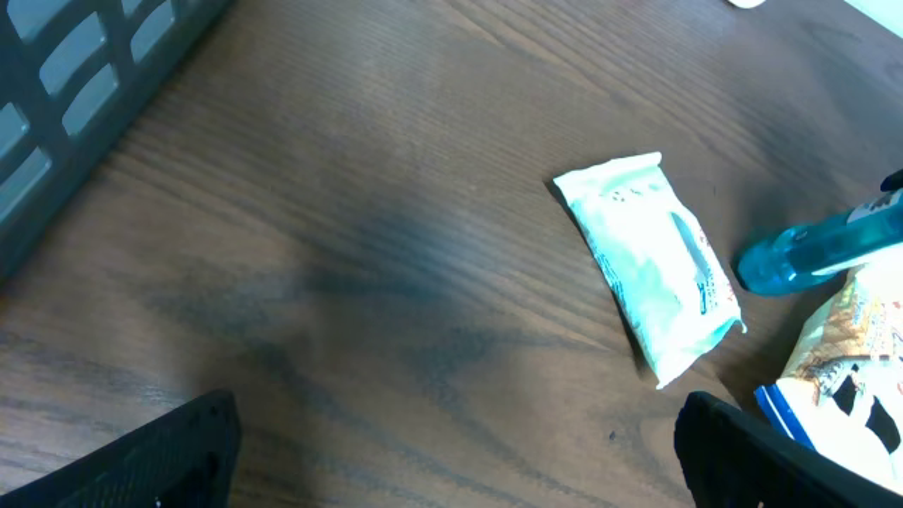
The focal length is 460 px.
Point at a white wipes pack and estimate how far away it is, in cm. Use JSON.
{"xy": [644, 234], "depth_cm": 24.1}
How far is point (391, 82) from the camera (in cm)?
24.8
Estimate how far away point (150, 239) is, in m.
0.177
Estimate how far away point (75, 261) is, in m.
0.165
